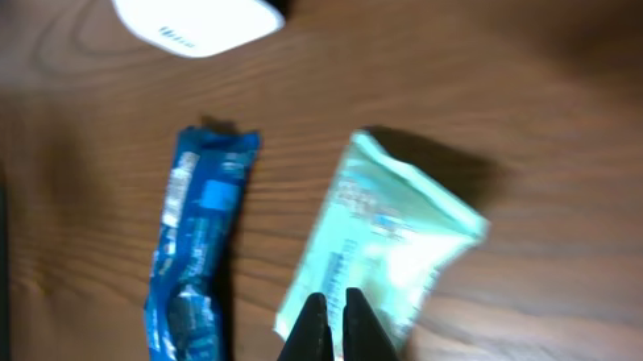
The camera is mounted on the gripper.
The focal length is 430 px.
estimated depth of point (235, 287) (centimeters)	28.6
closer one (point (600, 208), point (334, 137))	point (600, 208)
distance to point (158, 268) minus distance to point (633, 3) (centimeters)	10.7
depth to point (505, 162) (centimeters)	18.9
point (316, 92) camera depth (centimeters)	24.3
